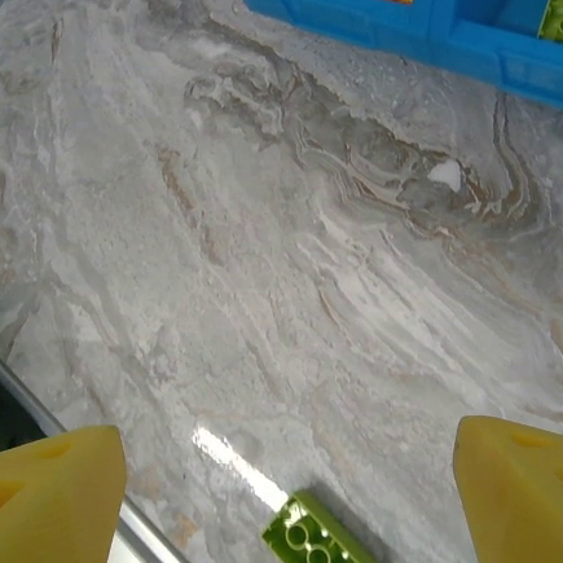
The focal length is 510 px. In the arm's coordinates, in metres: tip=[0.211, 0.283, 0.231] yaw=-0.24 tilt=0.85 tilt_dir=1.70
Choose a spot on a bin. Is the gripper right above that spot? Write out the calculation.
Bin: at (540, 65)
Going straight down, the gripper lands at: (432, 430)
Gap right in the picture ~ 0.080 m
Gap up in the picture ~ 0.176 m
Picture right, in the arm's axes = (cos(yaw), sin(yaw)) = (cos(-0.24), sin(-0.24)) = (0.971, -0.238)
Picture up, in the arm's axes = (-sin(yaw), cos(yaw)) = (0.238, 0.971)
Move = gap right * picture right + gap up * picture up = 0.080 * (0.971, -0.238) + 0.176 * (0.238, 0.971) = (0.120, 0.152) m
Goal = tip + move = (0.211, 0.283) + (0.120, 0.152) = (0.331, 0.435) m
Distance to move = sqrt(0.120**2 + 0.152**2) = 0.194 m
Lined up (within 0.02 m)? 0.194 >= 0.02, so no
